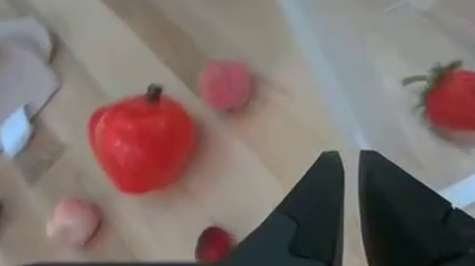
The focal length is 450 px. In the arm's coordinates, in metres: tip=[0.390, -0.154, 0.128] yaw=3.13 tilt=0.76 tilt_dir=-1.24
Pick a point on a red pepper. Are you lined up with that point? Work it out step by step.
Red pepper: pixel (141, 139)
Going straight down, the gripper lands at: (407, 212)
Gap right in the image ≈ -0.137 m
Gap up in the image ≈ 0.037 m
Image right, in the arm's axes = (cos(yaw), sin(yaw)) = (cos(3.13), sin(3.13)) = (-1.000, 0.012)
Image up, in the arm's axes = (-sin(yaw), cos(yaw)) = (-0.012, -1.000)
Move = gap right × image right + gap up × image up = -0.137 × (-1.000, 0.012) + 0.037 × (-0.012, -1.000) = (0.137, -0.039) m
New position = tip + move = (0.390, -0.154) + (0.137, -0.039) = (0.527, -0.193) m
Distance to move = √(0.137² + (-0.039)²) = 0.142 m
Lined up (within 0.02 m)? 0.142 ≥ 0.02, so no
